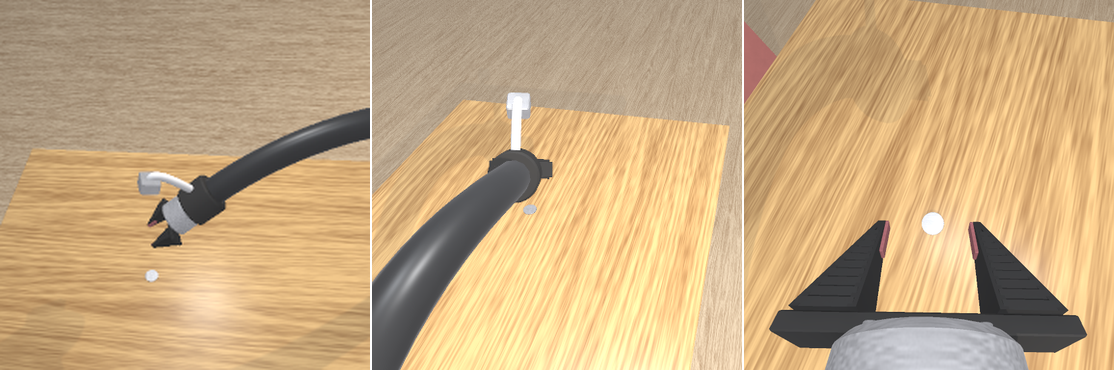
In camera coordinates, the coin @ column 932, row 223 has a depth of 8.8 inches.
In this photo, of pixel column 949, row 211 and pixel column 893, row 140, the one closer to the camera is pixel column 949, row 211.
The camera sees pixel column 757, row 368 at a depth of 8.0 inches.
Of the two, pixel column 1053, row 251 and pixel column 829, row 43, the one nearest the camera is pixel column 1053, row 251.
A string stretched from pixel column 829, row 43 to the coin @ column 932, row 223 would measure 13.7 inches.
